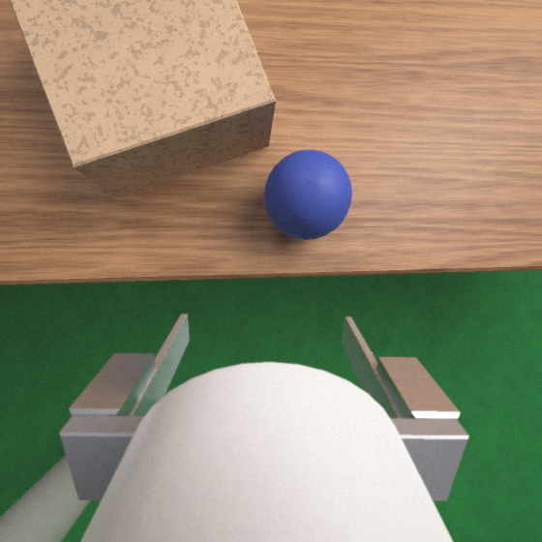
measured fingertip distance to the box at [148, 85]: 11.6 cm
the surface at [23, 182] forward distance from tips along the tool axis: 3.8 cm
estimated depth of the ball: 12.1 cm
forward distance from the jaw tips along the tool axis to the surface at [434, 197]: 5.1 cm
